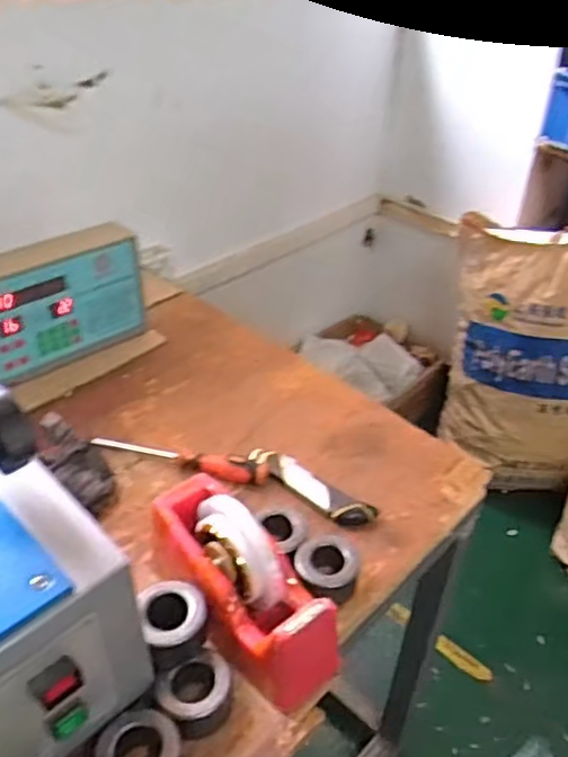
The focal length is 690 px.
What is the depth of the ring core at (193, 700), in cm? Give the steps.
Edges: (161, 710), (231, 668)
True size ≈ 6.7 cm
Size in pixels = √((231 − 161)² + (710 − 668)²) = 82 px
Distance from the camera = focal length × true size ÷ size in pixels = 690 × 6.7 ÷ 82 = 56.4 cm
